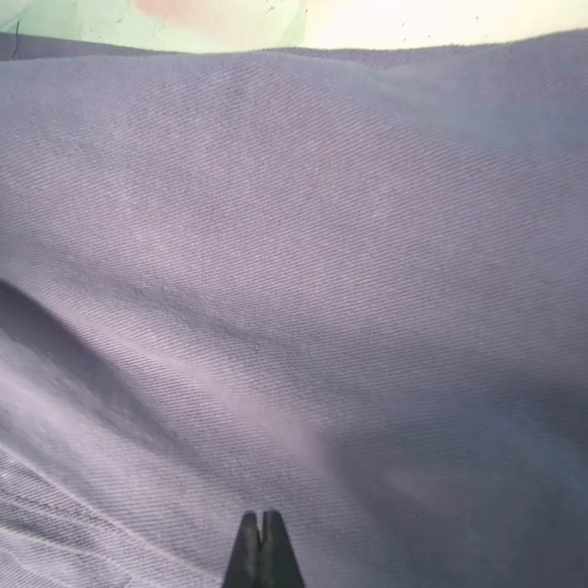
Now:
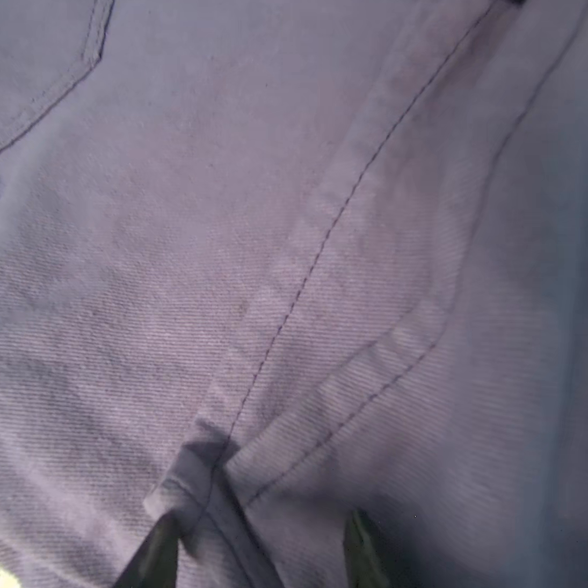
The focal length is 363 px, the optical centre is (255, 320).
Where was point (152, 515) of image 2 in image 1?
out of view
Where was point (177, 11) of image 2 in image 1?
out of view
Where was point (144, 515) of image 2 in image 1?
out of view
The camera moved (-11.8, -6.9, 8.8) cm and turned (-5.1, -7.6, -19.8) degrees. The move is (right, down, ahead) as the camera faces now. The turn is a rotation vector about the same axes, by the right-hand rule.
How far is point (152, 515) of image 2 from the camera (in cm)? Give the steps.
Same point in image 1: out of view, so can't triangulate
Depth by eye: about 10.2 cm
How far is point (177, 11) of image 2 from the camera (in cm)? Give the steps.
Same point in image 1: out of view, so can't triangulate
Depth by eye: about 15.4 cm
